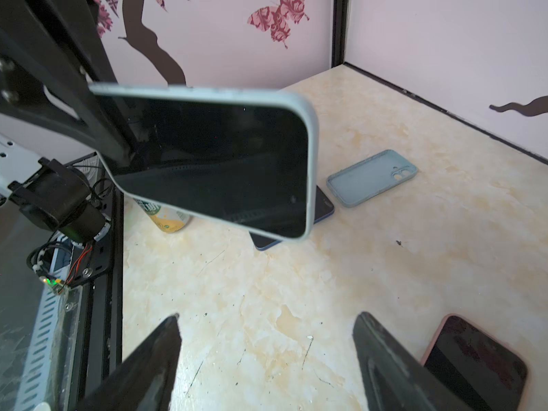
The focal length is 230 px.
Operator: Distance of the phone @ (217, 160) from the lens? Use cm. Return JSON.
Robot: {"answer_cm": 11.3}
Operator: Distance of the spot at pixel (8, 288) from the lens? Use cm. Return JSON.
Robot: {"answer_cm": 39.2}
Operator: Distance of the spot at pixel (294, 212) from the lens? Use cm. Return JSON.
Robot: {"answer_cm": 11.3}
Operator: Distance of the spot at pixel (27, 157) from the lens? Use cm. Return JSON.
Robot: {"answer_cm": 31.3}
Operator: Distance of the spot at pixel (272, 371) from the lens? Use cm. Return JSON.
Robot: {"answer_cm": 27.5}
